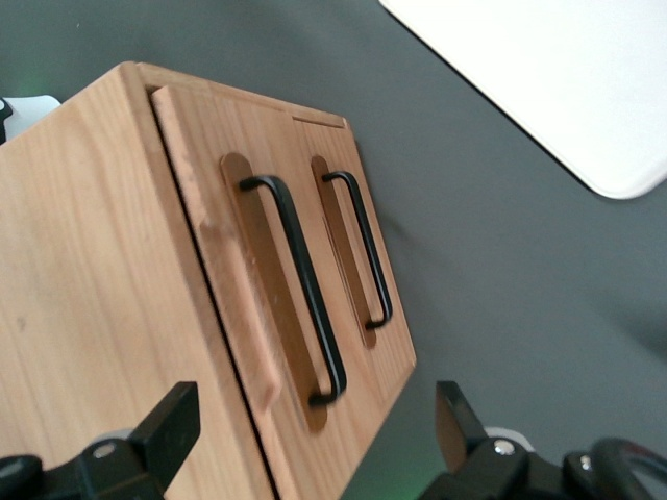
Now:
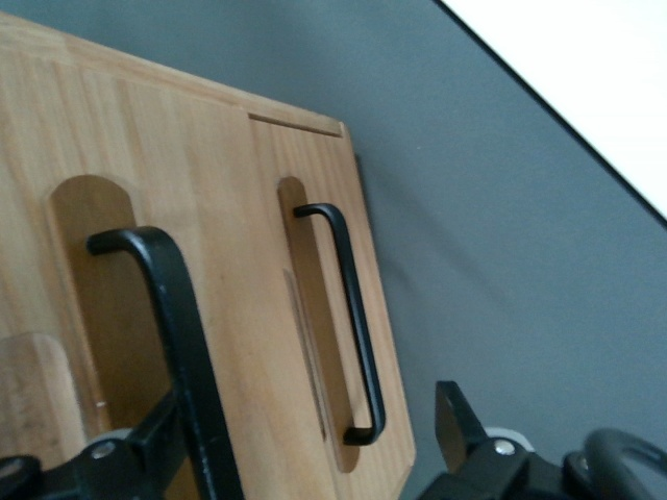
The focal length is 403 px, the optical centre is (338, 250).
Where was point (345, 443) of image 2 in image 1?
[366, 329]
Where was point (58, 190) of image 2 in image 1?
[225, 159]
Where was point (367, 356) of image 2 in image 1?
[376, 271]
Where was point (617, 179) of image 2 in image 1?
[538, 143]
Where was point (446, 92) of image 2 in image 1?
[418, 90]
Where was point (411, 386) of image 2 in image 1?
[409, 310]
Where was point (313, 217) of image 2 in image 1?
[334, 180]
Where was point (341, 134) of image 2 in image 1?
[344, 126]
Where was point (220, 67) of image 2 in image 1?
[246, 81]
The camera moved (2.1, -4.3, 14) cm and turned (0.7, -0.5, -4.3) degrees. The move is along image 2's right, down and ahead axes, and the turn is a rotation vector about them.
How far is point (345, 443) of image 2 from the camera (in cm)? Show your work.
Same point in image 1: (366, 329)
Lens distortion: small
With the camera's turn undone = (366, 329) rotated by (-0.7, 0.5, 4.3) degrees = (363, 336)
Shift in y = 336 - 443 = -107 px
Pixels from centre = 336 - 250 = 86 px
Depth = (focal length × move down - pixels from centre × move ahead) / shift = (403 × (-4.3) - 86 × 14) / (-107) = (-1732.9 - 1204) / (-107) = -2936.9 / (-107) = 27.4 cm
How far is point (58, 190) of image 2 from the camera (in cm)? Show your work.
Same point in image 1: (225, 159)
Lens distortion: small
With the camera's turn undone = (225, 159) rotated by (-0.7, 0.5, 4.3) degrees = (236, 156)
Shift in x = 236 - 58 = 178 px
Pixels from centre = 236 - 338 = -102 px
Depth = (focal length × move right - pixels from centre × move ahead) / shift = (403 × 2.1 - (-102) × 14) / 178 = (846.3 - (-1428)) / 178 = 2274.3 / 178 = 12.8 cm
